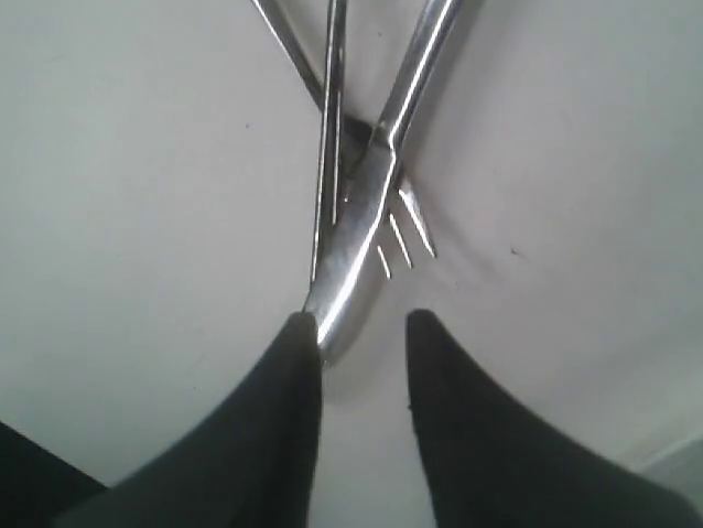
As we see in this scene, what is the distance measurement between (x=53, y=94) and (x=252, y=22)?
0.274 ft

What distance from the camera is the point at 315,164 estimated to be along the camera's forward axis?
19.0cm

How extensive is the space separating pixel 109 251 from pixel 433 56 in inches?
5.74

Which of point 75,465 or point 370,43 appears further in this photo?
point 75,465

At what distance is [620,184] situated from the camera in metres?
0.17

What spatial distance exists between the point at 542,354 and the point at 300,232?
0.321 ft

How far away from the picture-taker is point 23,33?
0.20m

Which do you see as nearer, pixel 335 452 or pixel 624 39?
pixel 624 39

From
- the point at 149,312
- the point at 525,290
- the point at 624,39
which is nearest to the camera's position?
the point at 624,39

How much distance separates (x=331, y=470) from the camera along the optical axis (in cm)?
23.1

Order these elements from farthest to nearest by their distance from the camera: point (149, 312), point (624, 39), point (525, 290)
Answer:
point (149, 312) > point (525, 290) > point (624, 39)

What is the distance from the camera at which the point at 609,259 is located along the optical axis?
0.18m

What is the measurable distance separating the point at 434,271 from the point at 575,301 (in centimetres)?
4.9

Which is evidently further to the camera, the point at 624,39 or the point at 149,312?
the point at 149,312

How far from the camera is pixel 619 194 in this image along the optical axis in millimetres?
176

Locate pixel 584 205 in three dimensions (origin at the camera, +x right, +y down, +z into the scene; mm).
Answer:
(76, -19, 179)

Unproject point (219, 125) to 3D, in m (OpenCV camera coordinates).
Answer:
(-0.047, -0.050, 0.193)

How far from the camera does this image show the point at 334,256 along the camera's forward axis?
19.2cm

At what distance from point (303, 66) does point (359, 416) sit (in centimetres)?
13.4

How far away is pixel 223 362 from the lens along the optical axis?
22.5 centimetres

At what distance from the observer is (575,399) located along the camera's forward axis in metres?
0.20

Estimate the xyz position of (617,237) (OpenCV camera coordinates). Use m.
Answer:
(0.087, -0.009, 0.180)

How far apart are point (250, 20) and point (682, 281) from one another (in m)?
0.17
